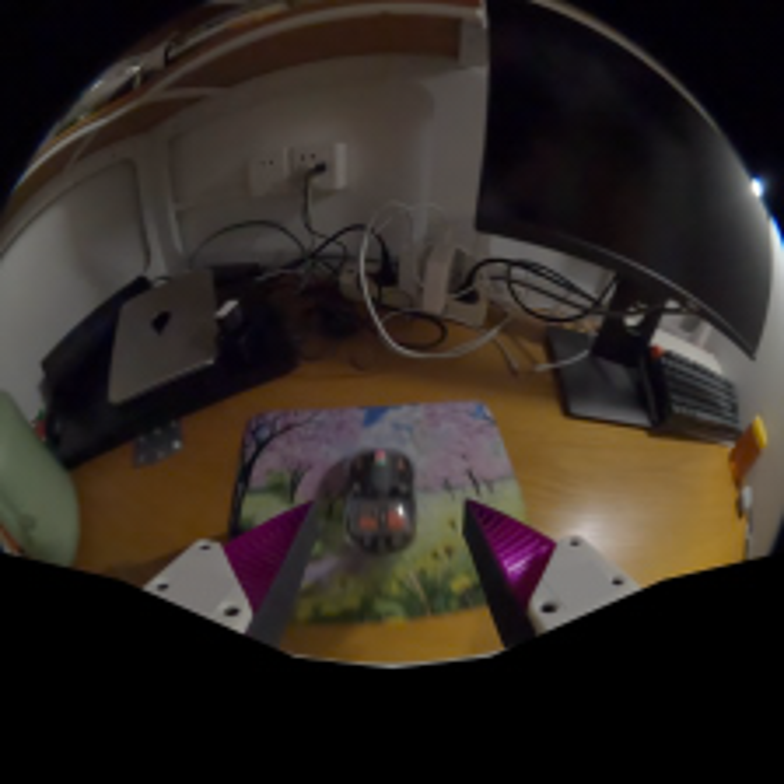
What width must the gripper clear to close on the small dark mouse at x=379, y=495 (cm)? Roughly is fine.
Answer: 5 centimeters.
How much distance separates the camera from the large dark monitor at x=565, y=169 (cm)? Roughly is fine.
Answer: 17 centimeters.
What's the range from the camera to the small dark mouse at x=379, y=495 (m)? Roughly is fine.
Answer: 0.22 meters.
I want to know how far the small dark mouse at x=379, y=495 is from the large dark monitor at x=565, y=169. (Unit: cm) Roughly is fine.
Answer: 31 centimeters.
